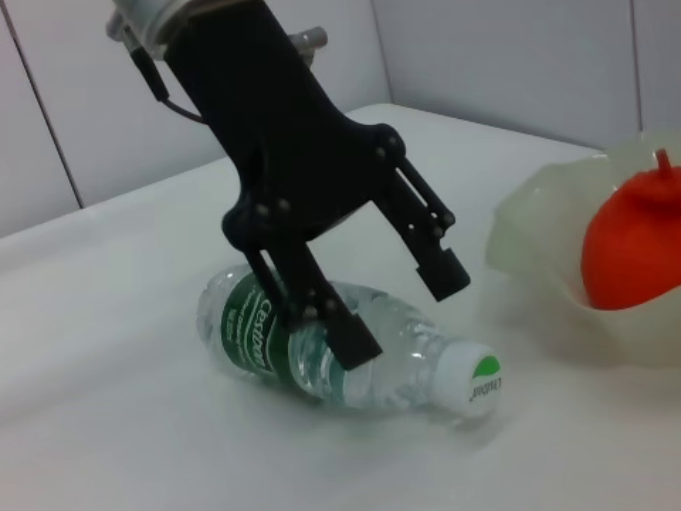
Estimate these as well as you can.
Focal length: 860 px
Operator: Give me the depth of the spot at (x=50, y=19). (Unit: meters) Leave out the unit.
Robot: 0.812
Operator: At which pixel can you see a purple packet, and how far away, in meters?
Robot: no purple packet visible
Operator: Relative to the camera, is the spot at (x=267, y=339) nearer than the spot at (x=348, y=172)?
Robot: no
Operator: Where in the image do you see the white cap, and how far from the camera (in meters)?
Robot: (x=467, y=383), 0.369 meters
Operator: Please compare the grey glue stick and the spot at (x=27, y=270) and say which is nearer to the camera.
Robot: no grey glue stick visible
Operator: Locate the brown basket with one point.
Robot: no brown basket in this image
